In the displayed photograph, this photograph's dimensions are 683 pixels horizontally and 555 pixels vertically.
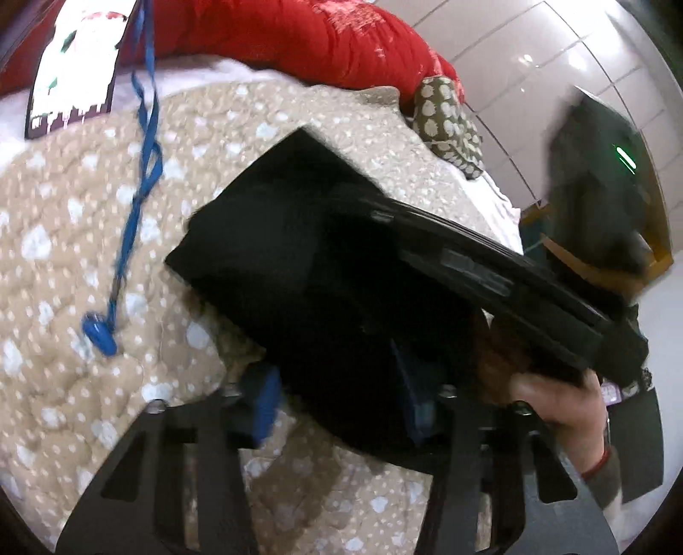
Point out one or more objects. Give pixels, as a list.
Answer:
- beige dotted quilt (86, 384)
- red pillow (298, 38)

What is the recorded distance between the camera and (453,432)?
2.40 inches

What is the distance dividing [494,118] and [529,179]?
0.56m

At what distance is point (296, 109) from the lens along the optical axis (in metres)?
0.24

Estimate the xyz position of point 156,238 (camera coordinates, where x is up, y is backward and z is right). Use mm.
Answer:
(21, -108, -90)

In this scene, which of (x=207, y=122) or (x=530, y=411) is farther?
(x=207, y=122)

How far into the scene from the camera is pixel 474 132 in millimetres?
728

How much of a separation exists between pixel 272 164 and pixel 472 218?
48.1cm

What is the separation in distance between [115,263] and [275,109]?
0.652 feet

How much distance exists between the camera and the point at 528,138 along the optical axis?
1398 mm

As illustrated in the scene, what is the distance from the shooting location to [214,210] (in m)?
0.12

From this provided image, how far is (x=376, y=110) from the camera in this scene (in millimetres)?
453

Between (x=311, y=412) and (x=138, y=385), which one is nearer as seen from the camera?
(x=138, y=385)

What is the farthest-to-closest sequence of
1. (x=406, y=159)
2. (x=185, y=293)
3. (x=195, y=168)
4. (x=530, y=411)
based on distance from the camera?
(x=406, y=159), (x=195, y=168), (x=185, y=293), (x=530, y=411)

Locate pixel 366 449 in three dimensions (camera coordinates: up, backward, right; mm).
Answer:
(-94, -125, 16)

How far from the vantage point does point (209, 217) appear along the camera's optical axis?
4.41 inches

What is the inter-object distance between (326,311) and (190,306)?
0.06 metres

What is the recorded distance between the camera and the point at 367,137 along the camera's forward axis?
1.133ft
